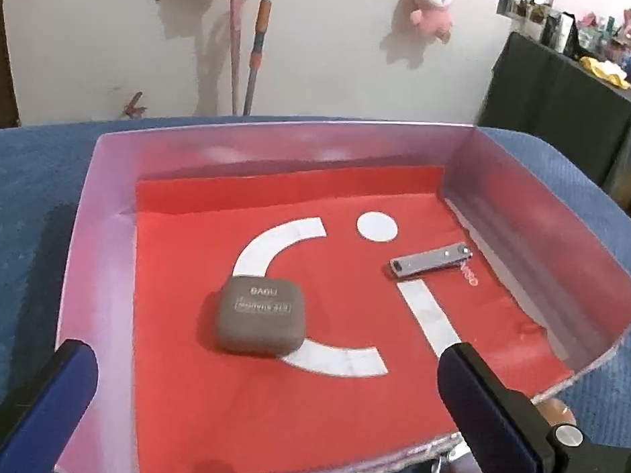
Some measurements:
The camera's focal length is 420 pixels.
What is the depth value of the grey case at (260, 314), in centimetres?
Approximately 21.9 cm.
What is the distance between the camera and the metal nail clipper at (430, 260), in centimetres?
The metal nail clipper at (430, 260) sits about 27.6 cm away.
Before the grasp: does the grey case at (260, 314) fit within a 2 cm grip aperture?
nope
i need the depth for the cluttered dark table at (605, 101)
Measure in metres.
Depth: 0.889 m.
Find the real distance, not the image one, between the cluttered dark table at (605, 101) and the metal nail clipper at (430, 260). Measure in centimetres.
About 116.5 cm apart.
